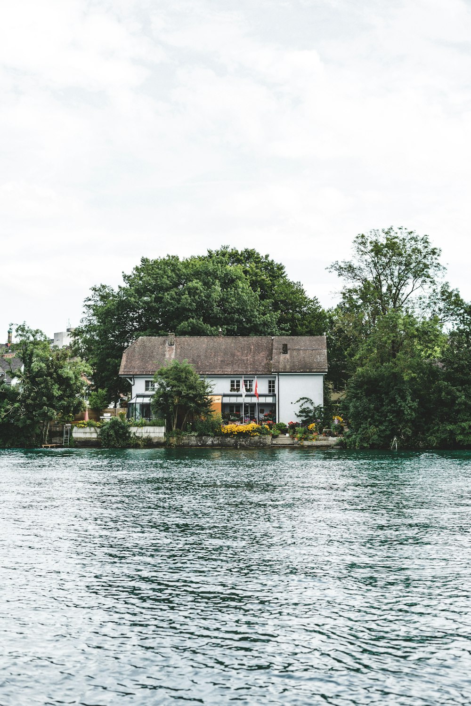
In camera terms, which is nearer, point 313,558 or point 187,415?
point 313,558

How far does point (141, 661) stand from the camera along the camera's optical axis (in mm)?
9195

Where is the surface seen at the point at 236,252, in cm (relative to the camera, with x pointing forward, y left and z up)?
(7781, -8, 1101)

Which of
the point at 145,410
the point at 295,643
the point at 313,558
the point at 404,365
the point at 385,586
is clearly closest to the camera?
the point at 295,643

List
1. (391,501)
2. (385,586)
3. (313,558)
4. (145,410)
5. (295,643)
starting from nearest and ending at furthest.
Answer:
1. (295,643)
2. (385,586)
3. (313,558)
4. (391,501)
5. (145,410)

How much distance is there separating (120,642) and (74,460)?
33.6m

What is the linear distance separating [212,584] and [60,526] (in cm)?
743

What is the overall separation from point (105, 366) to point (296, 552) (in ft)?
172

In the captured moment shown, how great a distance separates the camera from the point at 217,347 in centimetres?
6397

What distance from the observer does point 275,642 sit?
994 centimetres

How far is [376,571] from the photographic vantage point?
13.8m

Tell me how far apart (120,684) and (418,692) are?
3.50 m

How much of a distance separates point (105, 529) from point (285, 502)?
726 centimetres

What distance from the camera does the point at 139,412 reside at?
201 ft

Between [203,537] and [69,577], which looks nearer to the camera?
[69,577]

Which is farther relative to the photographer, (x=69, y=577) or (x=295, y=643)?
(x=69, y=577)

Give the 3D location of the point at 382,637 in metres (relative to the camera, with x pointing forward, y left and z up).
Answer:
(10.05, -2.08, -4.03)

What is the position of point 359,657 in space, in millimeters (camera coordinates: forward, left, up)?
(9320, -1627, -3998)

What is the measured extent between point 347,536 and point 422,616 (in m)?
6.58

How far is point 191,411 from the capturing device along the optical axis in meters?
55.3

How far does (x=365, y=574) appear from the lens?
44.7 ft

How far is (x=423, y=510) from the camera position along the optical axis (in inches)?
849

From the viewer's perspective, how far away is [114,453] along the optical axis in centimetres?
4784
